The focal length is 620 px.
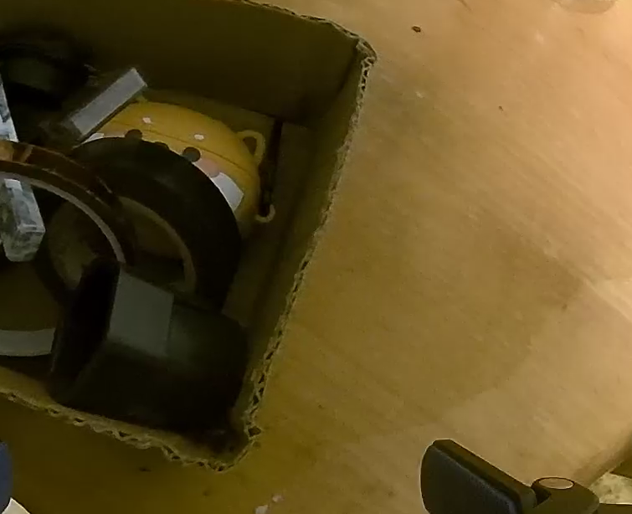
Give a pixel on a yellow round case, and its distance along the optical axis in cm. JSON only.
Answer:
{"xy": [193, 138], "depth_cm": 20.7}

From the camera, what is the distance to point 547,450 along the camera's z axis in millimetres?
245

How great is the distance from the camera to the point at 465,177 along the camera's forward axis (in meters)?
0.269

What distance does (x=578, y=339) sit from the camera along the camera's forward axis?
259mm

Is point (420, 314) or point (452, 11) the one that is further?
point (452, 11)

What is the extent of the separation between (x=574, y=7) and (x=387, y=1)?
0.109m

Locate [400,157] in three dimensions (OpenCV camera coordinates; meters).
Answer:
(0.037, -0.042, 0.266)

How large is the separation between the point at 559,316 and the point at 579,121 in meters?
0.099

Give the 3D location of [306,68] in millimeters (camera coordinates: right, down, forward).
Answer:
(-2, -66, 213)

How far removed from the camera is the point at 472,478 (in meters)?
0.113

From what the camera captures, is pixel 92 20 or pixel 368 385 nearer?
pixel 92 20

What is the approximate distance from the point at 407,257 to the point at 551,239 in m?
0.070

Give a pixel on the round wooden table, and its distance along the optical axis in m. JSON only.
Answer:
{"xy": [520, 213], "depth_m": 0.269}

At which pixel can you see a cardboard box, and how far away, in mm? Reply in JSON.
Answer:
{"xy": [311, 231], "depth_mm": 169}

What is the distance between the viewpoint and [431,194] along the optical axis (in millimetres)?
264

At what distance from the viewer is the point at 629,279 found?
270 mm

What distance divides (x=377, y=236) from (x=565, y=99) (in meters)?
0.127

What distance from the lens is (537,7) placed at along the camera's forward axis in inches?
11.90

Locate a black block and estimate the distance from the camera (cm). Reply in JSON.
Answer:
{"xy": [152, 356], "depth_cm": 16.4}

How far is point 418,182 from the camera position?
0.868ft

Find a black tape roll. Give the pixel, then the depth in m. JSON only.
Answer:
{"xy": [168, 222], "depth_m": 0.181}

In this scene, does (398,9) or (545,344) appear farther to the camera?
(398,9)
